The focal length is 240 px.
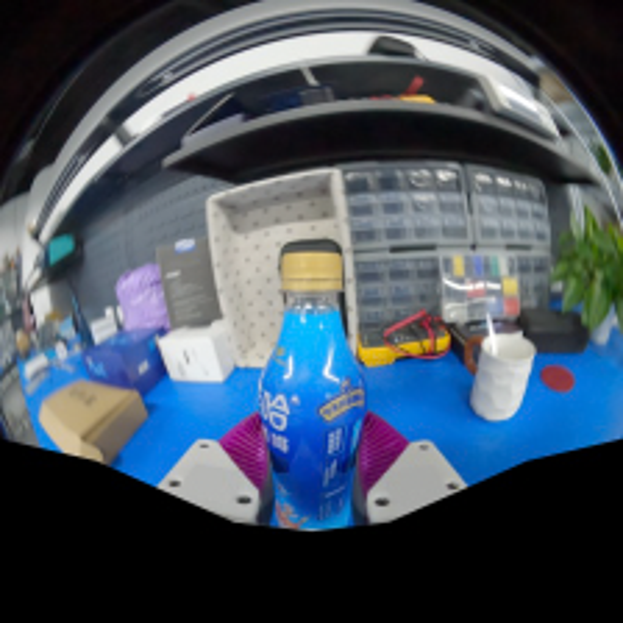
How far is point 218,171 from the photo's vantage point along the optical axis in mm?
486

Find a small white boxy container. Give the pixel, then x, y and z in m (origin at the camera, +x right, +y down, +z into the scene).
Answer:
(198,351), at (-0.220, 0.080, 0.428)

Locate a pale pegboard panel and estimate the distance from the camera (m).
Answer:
(257,257), 0.486 m

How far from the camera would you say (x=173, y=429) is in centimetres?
30.5

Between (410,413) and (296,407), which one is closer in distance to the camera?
(296,407)

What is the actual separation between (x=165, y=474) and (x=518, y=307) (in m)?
0.679

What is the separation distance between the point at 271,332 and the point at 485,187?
578 mm

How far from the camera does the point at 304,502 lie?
106 mm

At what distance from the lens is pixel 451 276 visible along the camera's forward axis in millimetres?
402

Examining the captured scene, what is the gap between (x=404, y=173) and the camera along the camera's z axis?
400mm

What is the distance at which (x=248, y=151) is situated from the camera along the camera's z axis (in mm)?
411

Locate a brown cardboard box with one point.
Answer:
(93, 418)

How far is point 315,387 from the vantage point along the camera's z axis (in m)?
0.090

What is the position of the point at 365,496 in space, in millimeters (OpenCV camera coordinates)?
(18, 64, 63)

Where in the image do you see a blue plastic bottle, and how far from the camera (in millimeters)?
[312,404], 89 millimeters

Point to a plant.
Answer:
[593, 273]

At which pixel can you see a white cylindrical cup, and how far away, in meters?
(502, 374), 0.202 meters

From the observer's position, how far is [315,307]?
0.100m

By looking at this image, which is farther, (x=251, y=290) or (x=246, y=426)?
(x=251, y=290)

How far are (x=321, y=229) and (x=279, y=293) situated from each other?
15.5 cm

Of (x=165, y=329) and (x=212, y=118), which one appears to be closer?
(x=212, y=118)

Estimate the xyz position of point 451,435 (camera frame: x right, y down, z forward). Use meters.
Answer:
(0.168, 0.151, 0.228)

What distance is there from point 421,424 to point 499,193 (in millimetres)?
499
